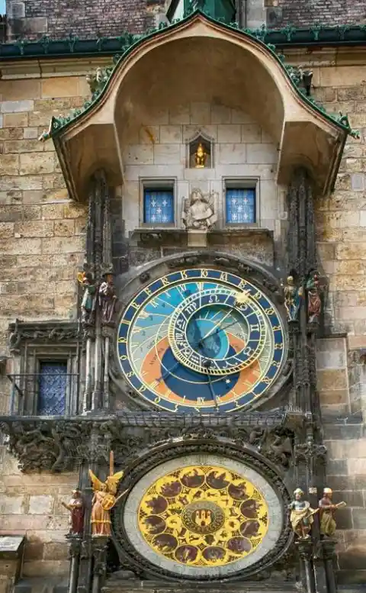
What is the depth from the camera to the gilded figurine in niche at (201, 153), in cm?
1310.9
